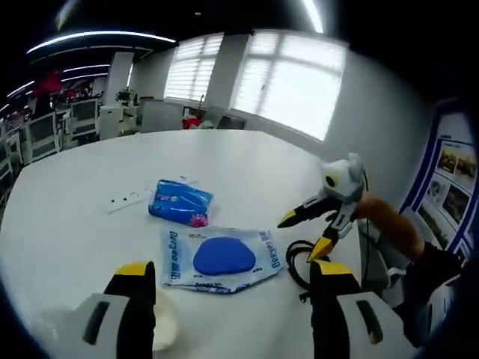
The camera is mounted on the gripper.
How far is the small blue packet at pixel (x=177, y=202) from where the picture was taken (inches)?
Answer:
around 12.4 in
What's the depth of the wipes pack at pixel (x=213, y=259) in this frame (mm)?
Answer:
around 246 mm
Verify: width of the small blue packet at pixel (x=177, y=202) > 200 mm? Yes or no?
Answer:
no
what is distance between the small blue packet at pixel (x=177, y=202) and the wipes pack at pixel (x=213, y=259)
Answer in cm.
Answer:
around 14.4 cm
